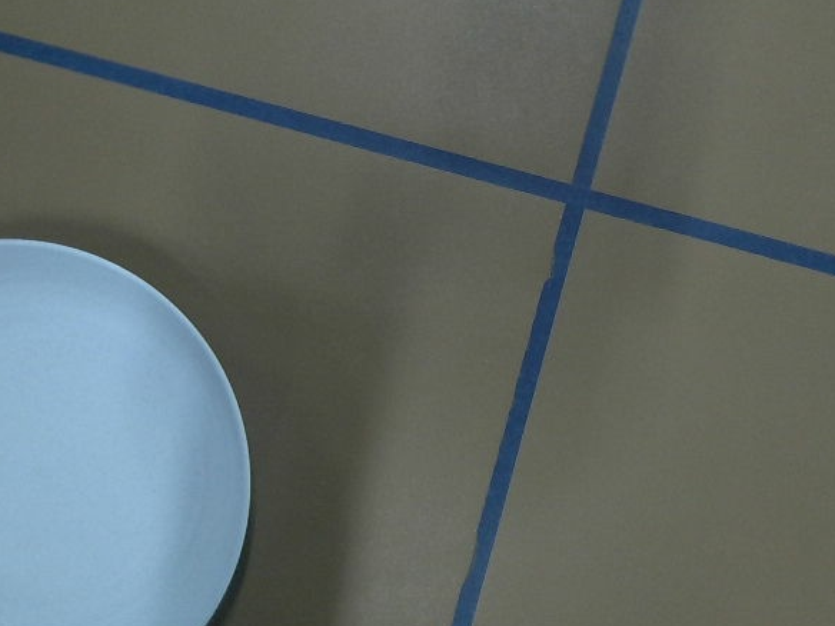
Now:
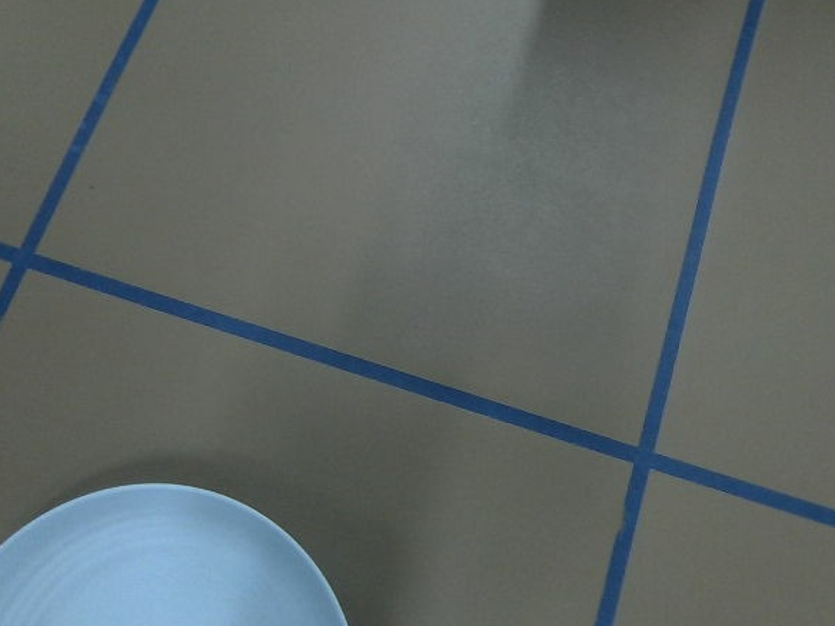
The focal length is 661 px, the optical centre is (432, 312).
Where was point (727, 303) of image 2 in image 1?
[687, 6]
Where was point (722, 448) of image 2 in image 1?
[674, 181]
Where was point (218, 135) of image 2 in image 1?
out of view
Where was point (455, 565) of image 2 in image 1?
[364, 324]
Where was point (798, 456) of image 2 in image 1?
[763, 187]
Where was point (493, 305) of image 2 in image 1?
[399, 22]
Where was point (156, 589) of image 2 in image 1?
[31, 363]
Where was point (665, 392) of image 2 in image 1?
[608, 118]
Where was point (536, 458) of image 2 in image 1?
[454, 202]
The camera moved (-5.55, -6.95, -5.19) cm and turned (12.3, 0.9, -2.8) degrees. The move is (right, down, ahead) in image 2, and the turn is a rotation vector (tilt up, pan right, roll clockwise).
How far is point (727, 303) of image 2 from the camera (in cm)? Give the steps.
In image 1: (687, 6)
Lens distortion: small
With the camera's turn undone = (687, 6) rotated by (-12.3, -0.9, 2.8) degrees = (668, 177)
Parallax in y = 177 - 303 = -126 px
Pixels from centre = 177 - 312 = -135 px
Depth = (focal length · move down - pixels from centre · move ahead) / parallax = (661 · (-6.95) - (-135) · (-5.19)) / (-126) = (-4593.95 - 700.65) / (-126) = -5294.6 / (-126) = 42.0 cm
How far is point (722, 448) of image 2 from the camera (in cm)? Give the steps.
In image 1: (674, 181)
Lens distortion: small
With the camera's turn undone = (674, 181) rotated by (-12.3, -0.9, 2.8) degrees = (661, 336)
Parallax in y = 336 - 448 = -112 px
Pixels from centre = 336 - 312 = 24 px
Depth = (focal length · move down - pixels from centre · move ahead) / parallax = (661 · (-6.95) - 24 · (-5.19)) / (-112) = (-4593.95 - (-124.56)) / (-112) = -4469.39 / (-112) = 39.9 cm
